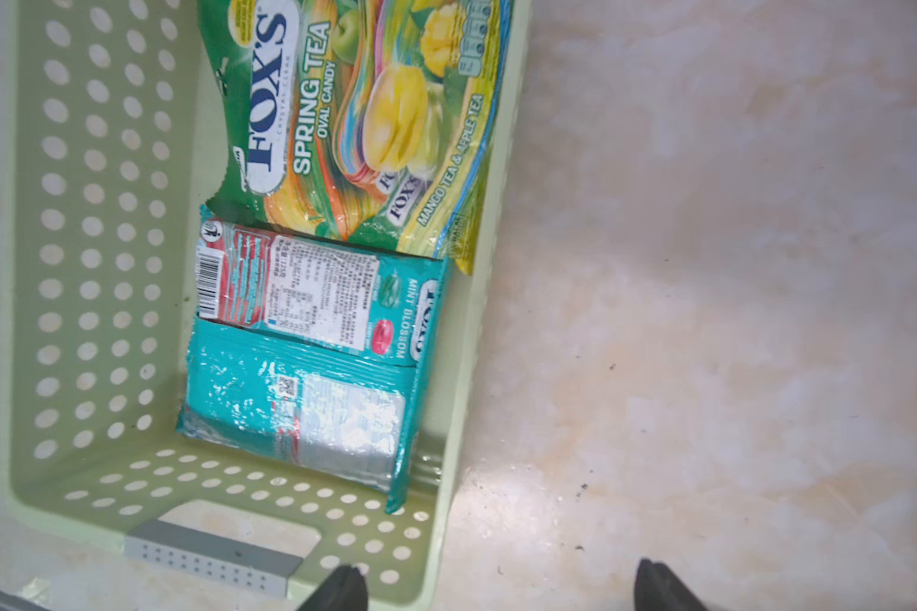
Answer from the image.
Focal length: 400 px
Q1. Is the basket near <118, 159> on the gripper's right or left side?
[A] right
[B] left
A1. B

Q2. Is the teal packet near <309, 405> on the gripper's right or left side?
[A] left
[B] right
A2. A

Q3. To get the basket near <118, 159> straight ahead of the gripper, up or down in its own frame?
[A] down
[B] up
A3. B

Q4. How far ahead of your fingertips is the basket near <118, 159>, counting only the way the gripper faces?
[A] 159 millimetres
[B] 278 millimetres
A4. A

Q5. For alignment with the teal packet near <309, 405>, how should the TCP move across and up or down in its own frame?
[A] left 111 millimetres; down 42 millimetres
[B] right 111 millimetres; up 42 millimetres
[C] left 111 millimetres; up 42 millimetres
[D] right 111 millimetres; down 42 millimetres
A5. A

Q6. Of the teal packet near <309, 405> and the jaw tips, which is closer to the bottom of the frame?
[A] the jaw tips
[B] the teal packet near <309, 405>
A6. A

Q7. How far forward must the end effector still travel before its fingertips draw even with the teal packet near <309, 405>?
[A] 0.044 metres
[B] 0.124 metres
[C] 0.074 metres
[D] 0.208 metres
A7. B

